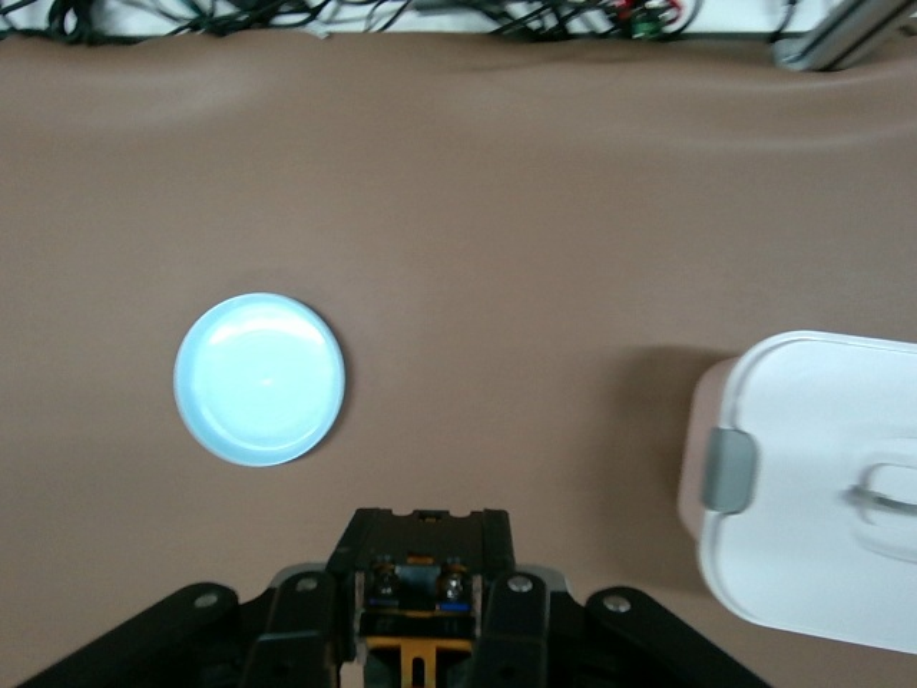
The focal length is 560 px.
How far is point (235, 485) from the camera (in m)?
0.616
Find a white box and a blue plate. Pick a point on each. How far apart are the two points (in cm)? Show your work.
White box: pixel (826, 472), depth ~ 42.7 cm
Blue plate: pixel (258, 380), depth ~ 60.9 cm
Gap in the image plane ~ 51.0 cm
Depth gap = 60.9 - 42.7 = 18.2 cm
Total distance = sqrt(gap in the image plane**2 + depth gap**2) = sqrt(51.0**2 + 18.2**2) = 54.2 cm
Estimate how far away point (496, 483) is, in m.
0.598
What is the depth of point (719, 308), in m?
0.583
